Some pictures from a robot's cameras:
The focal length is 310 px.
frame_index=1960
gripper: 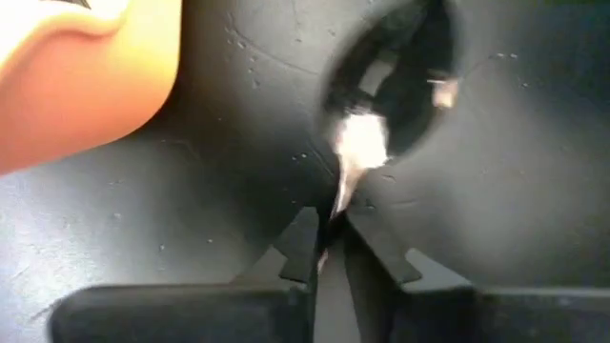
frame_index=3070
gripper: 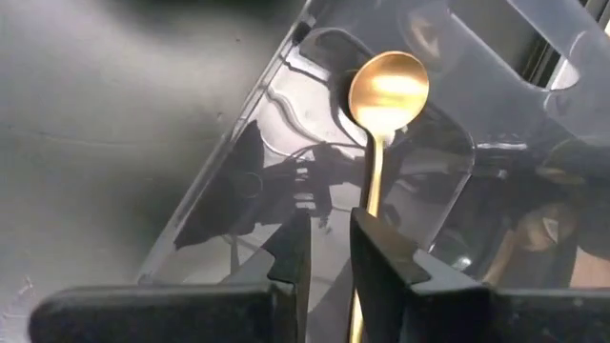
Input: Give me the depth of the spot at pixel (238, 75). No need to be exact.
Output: about 147 millimeters
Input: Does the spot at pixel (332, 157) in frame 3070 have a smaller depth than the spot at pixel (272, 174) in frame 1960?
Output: nope
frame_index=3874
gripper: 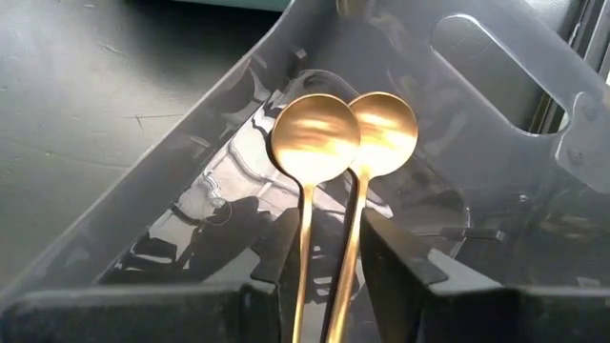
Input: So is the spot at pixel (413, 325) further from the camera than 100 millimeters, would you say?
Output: nope
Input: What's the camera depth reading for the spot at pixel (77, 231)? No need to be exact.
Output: about 125 millimeters
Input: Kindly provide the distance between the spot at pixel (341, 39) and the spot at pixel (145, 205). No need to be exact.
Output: about 129 millimeters
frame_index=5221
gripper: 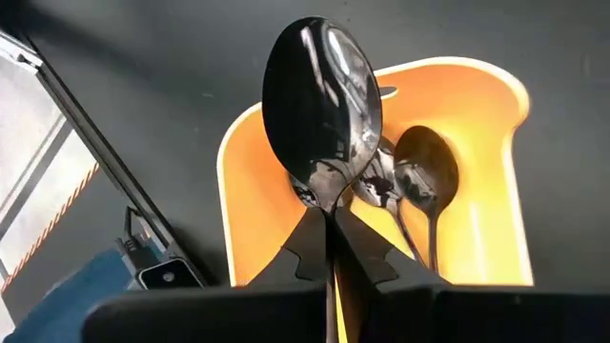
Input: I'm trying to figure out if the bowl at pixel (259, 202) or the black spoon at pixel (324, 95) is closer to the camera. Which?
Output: the black spoon
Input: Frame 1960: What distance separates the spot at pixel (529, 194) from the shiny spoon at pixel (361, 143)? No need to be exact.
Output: about 66 millimeters
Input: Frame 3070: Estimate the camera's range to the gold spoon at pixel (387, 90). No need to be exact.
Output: about 160 millimeters
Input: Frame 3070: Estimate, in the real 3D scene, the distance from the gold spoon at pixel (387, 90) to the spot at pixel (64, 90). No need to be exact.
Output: about 147 millimeters
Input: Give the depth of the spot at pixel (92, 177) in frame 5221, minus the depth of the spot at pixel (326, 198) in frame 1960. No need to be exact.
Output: 205 millimeters
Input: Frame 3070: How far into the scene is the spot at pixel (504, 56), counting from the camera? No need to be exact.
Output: about 187 millimeters
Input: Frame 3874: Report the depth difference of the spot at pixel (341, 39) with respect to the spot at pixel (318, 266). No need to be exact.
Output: about 23 millimeters
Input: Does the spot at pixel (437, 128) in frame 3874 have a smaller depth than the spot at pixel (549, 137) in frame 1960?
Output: nope
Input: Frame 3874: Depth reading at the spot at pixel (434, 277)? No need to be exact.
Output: about 62 millimeters
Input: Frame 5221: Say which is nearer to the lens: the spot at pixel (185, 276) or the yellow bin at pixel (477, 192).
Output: the yellow bin at pixel (477, 192)
